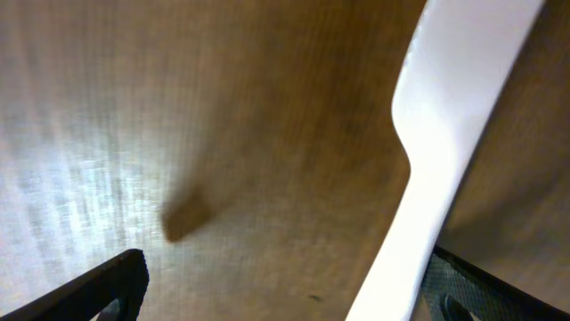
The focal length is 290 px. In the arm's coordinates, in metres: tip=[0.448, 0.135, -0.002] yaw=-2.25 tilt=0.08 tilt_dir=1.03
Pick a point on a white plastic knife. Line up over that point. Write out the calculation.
White plastic knife: at (469, 35)
Spot straight below the gripper: (284, 252)
Gap right in the image ≈ 0.042 m
Gap up in the image ≈ 0.070 m
Image right, in the arm's axes = (cos(yaw), sin(yaw)) = (cos(-2.25), sin(-2.25)) = (-0.628, -0.778)
Image up, in the arm's axes = (-sin(yaw), cos(yaw)) = (0.778, -0.628)
Move = gap right · image right + gap up · image up = 0.042 · (-0.628, -0.778) + 0.070 · (0.778, -0.628) = (0.028, -0.077) m
Target = tip + move = (0.448, 0.135) + (0.028, -0.077) = (0.476, 0.058) m
Length of the move = √(0.028² + (-0.077)²) = 0.082 m
Lined up before moving (within 0.02 m)? 0.082 ≥ 0.02, so no
